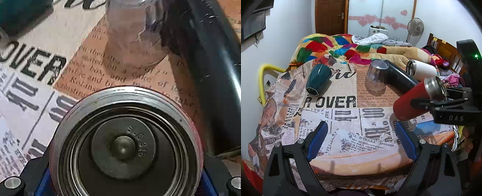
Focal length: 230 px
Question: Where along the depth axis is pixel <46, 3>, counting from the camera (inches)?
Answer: approximately 12.2 inches

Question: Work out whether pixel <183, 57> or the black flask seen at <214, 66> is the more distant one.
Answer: pixel <183, 57>

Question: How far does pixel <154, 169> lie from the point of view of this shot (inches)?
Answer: approximately 3.7 inches

